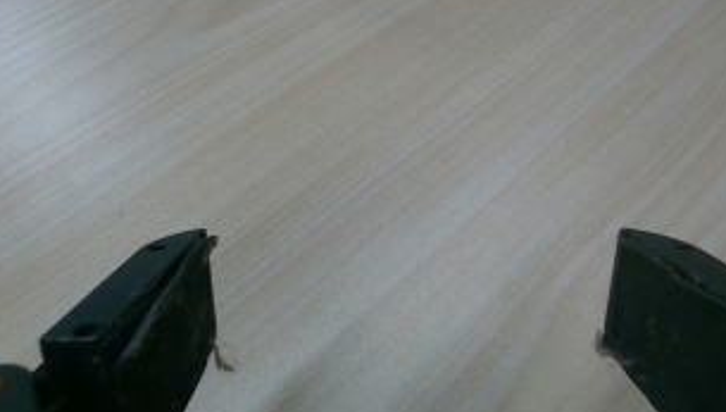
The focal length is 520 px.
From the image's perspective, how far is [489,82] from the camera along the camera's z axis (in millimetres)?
186

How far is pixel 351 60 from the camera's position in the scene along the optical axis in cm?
19.6

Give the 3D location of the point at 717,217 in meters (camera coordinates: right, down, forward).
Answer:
(0.105, 0.003, 0.150)

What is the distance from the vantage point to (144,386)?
2.78 inches

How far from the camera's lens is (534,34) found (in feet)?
0.658

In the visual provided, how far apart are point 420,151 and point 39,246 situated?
121mm

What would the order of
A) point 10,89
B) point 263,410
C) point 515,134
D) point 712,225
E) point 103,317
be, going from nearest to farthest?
point 103,317 < point 263,410 < point 712,225 < point 515,134 < point 10,89

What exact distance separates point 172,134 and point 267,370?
9.2 centimetres

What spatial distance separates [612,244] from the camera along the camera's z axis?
14.7 cm

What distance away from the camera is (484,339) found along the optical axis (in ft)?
0.435

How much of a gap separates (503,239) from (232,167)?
88mm

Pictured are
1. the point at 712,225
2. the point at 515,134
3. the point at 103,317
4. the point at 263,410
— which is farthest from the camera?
the point at 515,134

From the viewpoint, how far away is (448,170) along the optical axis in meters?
0.165

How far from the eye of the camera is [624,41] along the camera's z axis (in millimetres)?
196

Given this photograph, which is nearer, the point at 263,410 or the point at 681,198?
the point at 263,410

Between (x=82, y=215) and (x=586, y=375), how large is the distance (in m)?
0.152

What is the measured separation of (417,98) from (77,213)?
0.386 feet

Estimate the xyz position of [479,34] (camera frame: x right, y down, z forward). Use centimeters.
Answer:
(4.5, -6.7, 20.2)

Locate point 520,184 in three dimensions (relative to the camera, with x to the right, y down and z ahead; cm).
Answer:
(4.9, -0.7, 16.0)

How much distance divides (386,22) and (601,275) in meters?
0.127

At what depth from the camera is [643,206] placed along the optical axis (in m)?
0.154

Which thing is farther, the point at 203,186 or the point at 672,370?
the point at 203,186

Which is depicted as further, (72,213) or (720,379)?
(72,213)
